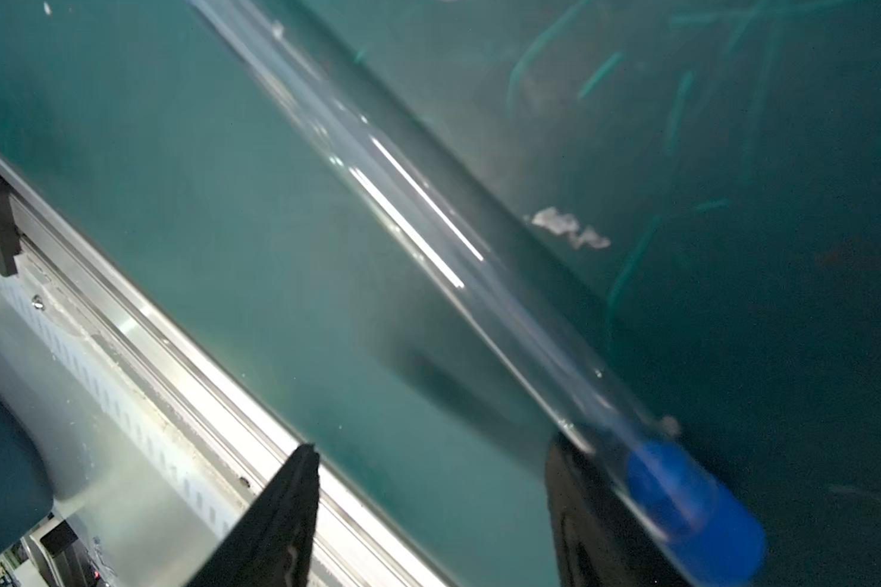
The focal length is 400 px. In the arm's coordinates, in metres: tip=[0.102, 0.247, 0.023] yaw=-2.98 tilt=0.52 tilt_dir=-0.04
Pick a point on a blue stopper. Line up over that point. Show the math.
Blue stopper: pixel (715, 537)
Where the gripper would land: (460, 416)
Error right in the picture: about 0.057 m
Error up in the picture: about 0.005 m (as if seen from straight overhead; perspective puts the point's pixel below the landing spot)
Picture right, in the arm's axes = (cos(yaw), sin(yaw)) = (cos(-2.98), sin(-2.98)) = (-0.987, -0.161)
Picture up, in the arm's axes = (-sin(yaw), cos(yaw)) = (0.161, -0.987)
Move = error right * picture right + error up * picture up = 0.057 * (-0.987, -0.161) + 0.005 * (0.161, -0.987) = (-0.055, -0.014) m
Target = tip + move = (0.102, 0.247) + (-0.055, -0.014) = (0.047, 0.233) m
Length of the move = sqrt((-0.055)^2 + (-0.014)^2) = 0.057 m
Lined up before the move (within 0.02 m)? 0.057 >= 0.02, so no
